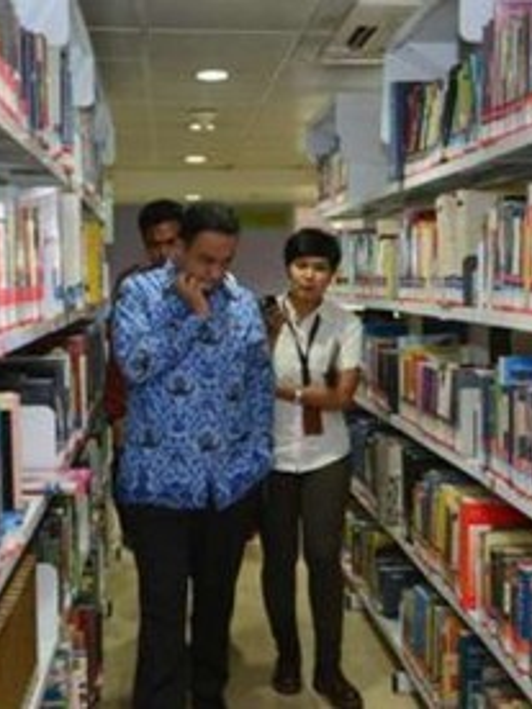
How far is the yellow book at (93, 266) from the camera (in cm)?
485.9
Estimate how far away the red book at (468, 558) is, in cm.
323.6
